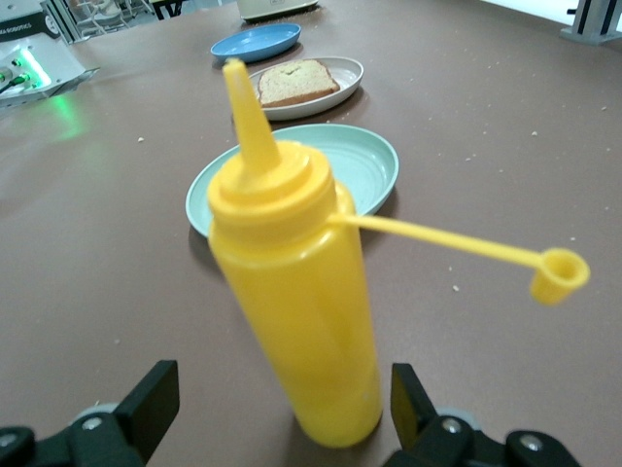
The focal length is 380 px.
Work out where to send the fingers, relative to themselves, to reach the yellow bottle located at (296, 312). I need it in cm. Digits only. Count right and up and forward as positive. 0.5, 4.2, -4.4
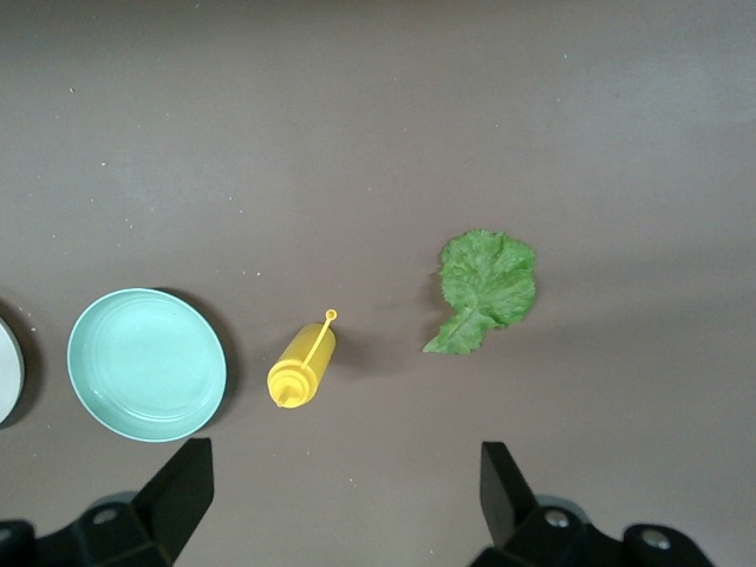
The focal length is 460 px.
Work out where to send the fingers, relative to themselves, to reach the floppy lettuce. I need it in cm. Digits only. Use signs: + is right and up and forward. 13.6, 1.3, 37.9
